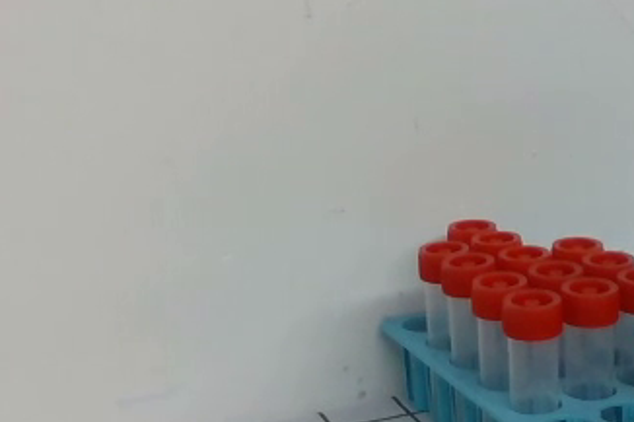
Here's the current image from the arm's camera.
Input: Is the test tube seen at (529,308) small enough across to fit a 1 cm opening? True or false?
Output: false
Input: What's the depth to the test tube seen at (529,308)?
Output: 21.9 in
